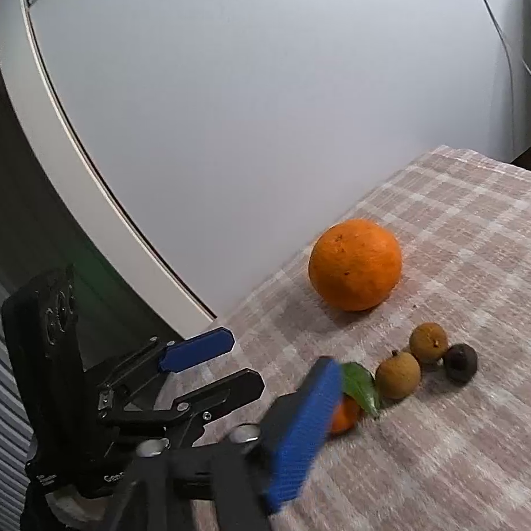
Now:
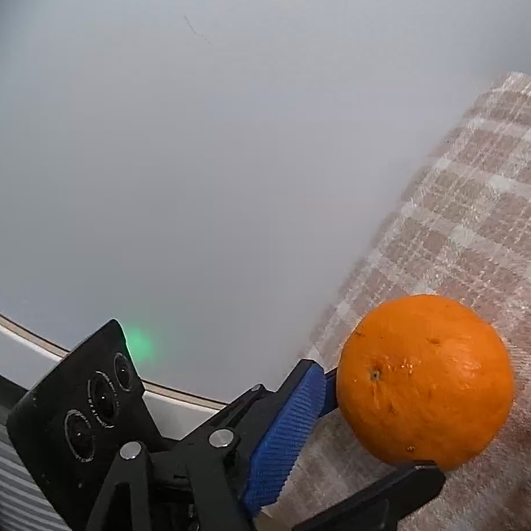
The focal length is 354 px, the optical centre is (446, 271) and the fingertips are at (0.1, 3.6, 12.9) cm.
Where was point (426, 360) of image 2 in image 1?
[364, 233]
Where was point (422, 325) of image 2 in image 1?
[365, 224]
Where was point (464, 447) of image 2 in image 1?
[372, 280]
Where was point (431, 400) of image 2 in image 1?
[362, 247]
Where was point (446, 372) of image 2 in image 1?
[372, 239]
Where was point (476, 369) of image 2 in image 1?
[385, 244]
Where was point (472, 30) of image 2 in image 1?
[426, 114]
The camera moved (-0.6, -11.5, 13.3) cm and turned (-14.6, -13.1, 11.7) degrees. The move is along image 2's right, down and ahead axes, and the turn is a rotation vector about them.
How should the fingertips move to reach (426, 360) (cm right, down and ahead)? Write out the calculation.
Same point in image 1: (364, 233)
Lens distortion: small
Without the rotation = (364, 233) rotated by (14.6, 13.1, -11.7) degrees = (428, 150)
Parallax in y = 150 - 360 = -210 px
Pixels from centre = 150 - 271 = -121 px
Depth = (focal length * move down - pixels from centre * move ahead) / parallax = (354 * (-11.5) - (-121) * 13.3) / (-210) = (-4071 - (-1609.3)) / (-210) = -2461.7 / (-210) = 11.7 cm
Right of the camera = (x - centre x) * depth / focal length = (426 - 446) * 11.7 / 354 = -0.7 cm
Down from the camera = (y - centre y) * depth / focal length = (360 - 271) * 11.7 / 354 = 2.9 cm
From the fingertips = (right, down, depth) - fingertips = (-0.7, 2.9, 11.7) - (0.1, 3.6, 12.9) = (-0.8, -0.7, -1.2) cm
Between the fingers? yes
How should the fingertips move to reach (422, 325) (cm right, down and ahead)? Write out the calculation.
Same point in image 1: (365, 224)
Lens distortion: small
Without the rotation = (365, 224) rotated by (14.6, 13.1, -11.7) degrees = (427, 140)
Parallax in y = 140 - 325 = -185 px
Pixels from centre = 140 - 271 = -131 px
Depth = (focal length * move down - pixels from centre * move ahead) / parallax = (354 * (-11.5) - (-131) * 13.3) / (-185) = (-4071 - (-1742.3)) / (-185) = -2328.7 / (-185) = 12.6 cm
Right of the camera = (x - centre x) * depth / focal length = (422 - 446) * 12.6 / 354 = -0.9 cm
Down from the camera = (y - centre y) * depth / focal length = (325 - 271) * 12.6 / 354 = 1.9 cm
From the fingertips = (right, down, depth) - fingertips = (-0.9, 1.9, 12.6) - (0.1, 3.6, 12.9) = (-1.0, -1.7, -0.3) cm
Between the fingers? maybe
